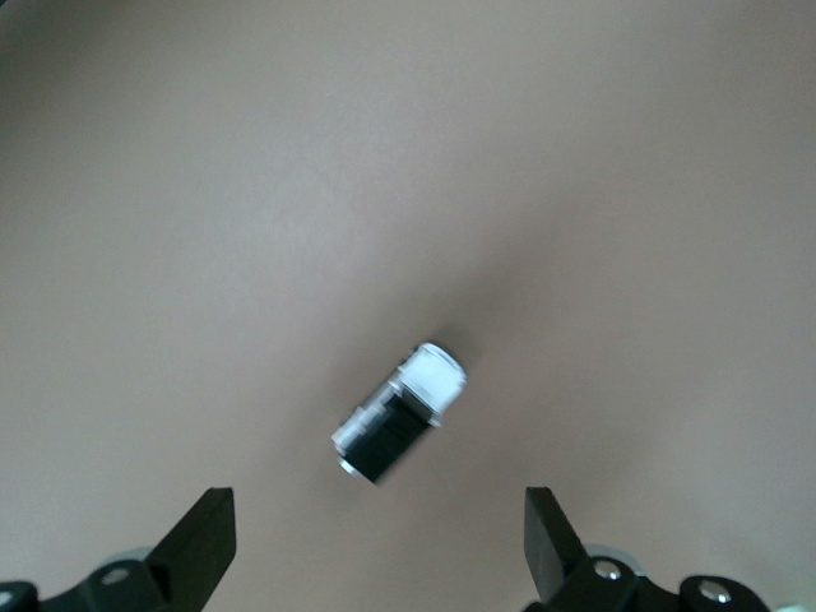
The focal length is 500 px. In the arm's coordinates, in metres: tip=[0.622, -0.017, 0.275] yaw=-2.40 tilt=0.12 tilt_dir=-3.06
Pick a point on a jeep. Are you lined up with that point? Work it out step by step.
Jeep: pixel (399, 416)
Spot straight below the gripper: (371, 331)
Offset right in the image ≈ 0.020 m
Offset up in the image ≈ -0.064 m
Image right, in the arm's axes = (cos(yaw), sin(yaw)) = (cos(-2.40), sin(-2.40)) = (-0.737, -0.675)
Image up, in the arm's axes = (-sin(yaw), cos(yaw)) = (0.675, -0.737)
Move = offset right × image right + offset up × image up = 0.020 × (-0.737, -0.675) + (-0.064) × (0.675, -0.737) = (-0.058, 0.034) m
Goal = tip + move = (0.622, -0.017) + (-0.058, 0.034) = (0.564, 0.017) m
Length of the move = √((-0.058)² + 0.034²) = 0.067 m
Lined up (within 0.02 m)? 0.067 ≥ 0.02, so no
